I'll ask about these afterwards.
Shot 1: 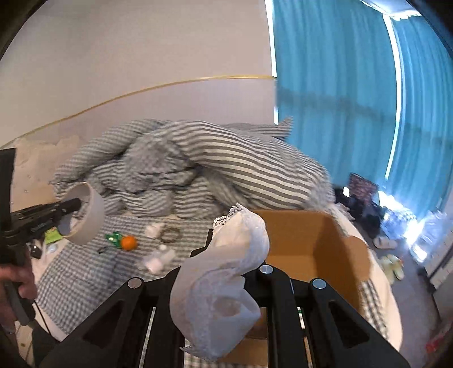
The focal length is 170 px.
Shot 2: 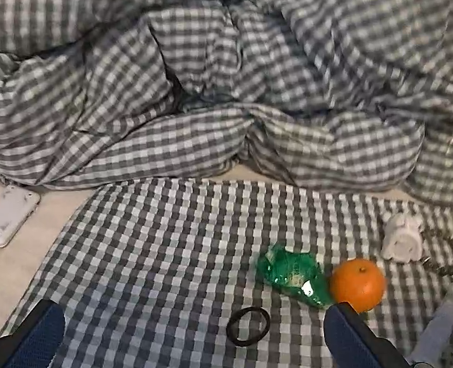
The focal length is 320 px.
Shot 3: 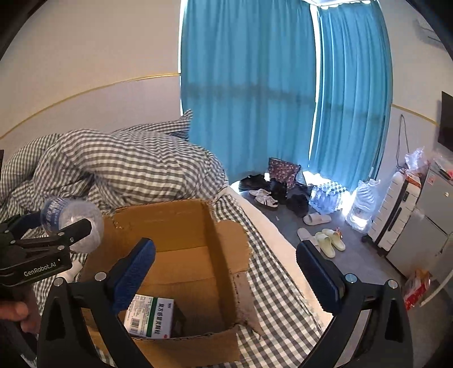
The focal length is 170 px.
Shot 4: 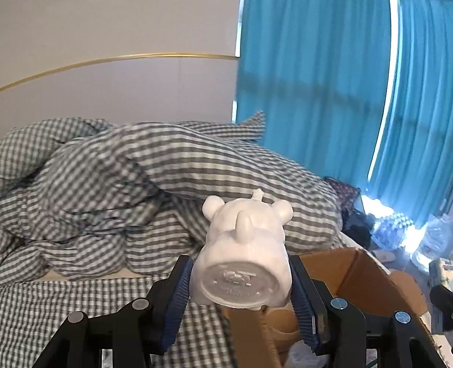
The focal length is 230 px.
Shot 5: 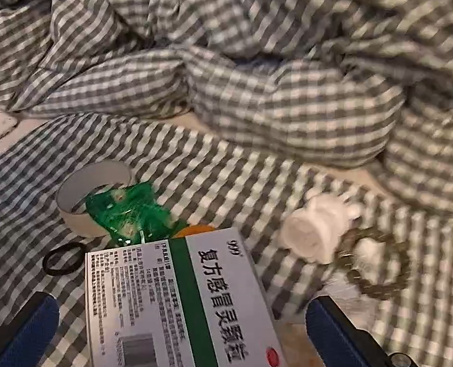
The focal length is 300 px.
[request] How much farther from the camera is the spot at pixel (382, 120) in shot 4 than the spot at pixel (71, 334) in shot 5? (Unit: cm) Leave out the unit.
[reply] 163.0
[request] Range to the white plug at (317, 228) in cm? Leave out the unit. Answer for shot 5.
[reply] 21.7
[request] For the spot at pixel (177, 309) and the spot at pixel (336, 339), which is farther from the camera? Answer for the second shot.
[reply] spot at pixel (177, 309)
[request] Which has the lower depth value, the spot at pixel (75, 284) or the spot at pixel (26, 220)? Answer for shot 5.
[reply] spot at pixel (75, 284)
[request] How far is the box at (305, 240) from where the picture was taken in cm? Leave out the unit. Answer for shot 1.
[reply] 40.9
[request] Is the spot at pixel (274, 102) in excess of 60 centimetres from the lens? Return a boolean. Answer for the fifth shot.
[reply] false
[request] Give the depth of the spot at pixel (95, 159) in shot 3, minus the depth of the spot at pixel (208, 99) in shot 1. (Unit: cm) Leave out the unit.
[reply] -89.9
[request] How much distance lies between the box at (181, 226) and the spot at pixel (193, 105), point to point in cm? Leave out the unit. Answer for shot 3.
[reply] 123.1
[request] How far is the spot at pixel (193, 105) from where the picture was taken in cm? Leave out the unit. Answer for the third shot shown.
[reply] 132.4
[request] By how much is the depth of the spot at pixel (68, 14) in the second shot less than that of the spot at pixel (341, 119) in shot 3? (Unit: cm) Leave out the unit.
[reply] 127.9
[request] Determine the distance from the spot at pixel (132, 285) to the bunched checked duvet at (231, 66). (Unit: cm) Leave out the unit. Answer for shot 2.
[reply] 29.0
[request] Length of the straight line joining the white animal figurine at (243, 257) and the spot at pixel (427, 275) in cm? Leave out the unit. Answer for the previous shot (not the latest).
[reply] 196.0
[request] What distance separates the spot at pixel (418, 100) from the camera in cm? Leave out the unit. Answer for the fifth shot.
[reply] 25.0
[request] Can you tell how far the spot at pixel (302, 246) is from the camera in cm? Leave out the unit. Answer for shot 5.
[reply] 23.1
